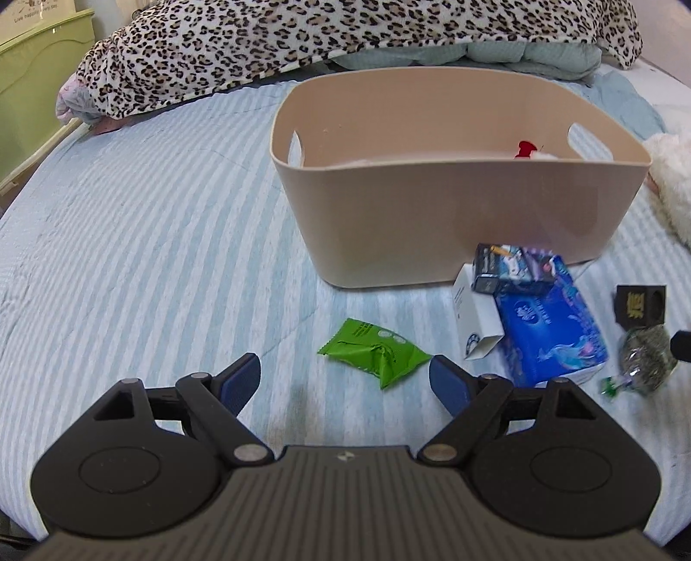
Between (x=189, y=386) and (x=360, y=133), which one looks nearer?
(x=189, y=386)

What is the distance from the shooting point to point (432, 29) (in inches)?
18.97

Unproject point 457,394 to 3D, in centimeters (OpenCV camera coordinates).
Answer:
(4.1, 4.2, 10.8)

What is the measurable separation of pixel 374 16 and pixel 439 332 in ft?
1.963

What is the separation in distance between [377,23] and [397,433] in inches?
26.24

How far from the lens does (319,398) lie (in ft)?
0.657

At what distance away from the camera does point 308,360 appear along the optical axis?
21.8 centimetres

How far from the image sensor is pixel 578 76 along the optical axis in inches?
21.06

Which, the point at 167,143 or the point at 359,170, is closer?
the point at 359,170

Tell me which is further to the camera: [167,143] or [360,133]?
[167,143]

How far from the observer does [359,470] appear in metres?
0.055

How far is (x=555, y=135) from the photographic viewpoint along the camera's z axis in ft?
0.935

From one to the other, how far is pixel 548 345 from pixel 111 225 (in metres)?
0.484

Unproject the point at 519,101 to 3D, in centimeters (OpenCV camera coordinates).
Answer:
(20.1, -20.8, 29.2)

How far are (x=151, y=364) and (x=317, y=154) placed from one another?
25.9 centimetres

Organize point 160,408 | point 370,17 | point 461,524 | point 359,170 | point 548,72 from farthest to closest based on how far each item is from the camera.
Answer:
point 548,72
point 370,17
point 359,170
point 160,408
point 461,524

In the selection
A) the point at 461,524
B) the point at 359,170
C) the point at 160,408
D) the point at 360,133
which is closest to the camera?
the point at 461,524

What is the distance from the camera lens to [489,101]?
0.297m

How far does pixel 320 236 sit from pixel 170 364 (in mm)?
156

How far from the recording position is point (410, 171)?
15.5 centimetres

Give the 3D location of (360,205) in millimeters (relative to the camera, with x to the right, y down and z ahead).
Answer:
(8, -42, 176)

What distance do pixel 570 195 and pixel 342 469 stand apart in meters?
0.204

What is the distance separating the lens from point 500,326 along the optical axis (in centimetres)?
18.4
